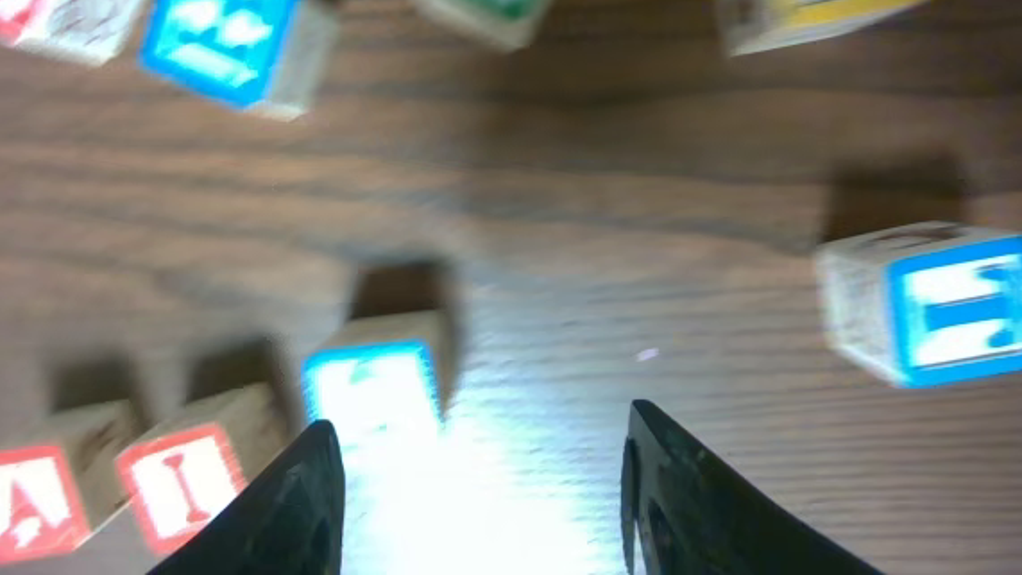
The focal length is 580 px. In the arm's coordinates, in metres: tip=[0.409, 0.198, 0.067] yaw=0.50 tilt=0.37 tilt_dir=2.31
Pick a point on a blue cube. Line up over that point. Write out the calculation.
Blue cube: at (369, 400)
Going straight down, the gripper lands at: (491, 352)
Error right in the image ≈ -0.027 m
Error up in the image ≈ -0.004 m
Image right, in the arm's axes = (cos(yaw), sin(yaw)) = (cos(0.50), sin(0.50)) = (0.878, 0.479)
Image up, in the arm's axes = (-sin(yaw), cos(yaw)) = (-0.479, 0.878)
Move = error right × image right + error up × image up = -0.027 × (0.878, 0.479) + (-0.004) × (-0.479, 0.878) = (-0.022, -0.016) m
Target = tip + move = (0.409, 0.198) + (-0.022, -0.016) = (0.387, 0.182) m
Length of the move = √((-0.022)² + (-0.016)²) = 0.027 m
Lined up to begin with (within 0.02 m)? 0.027 ≥ 0.02, so no
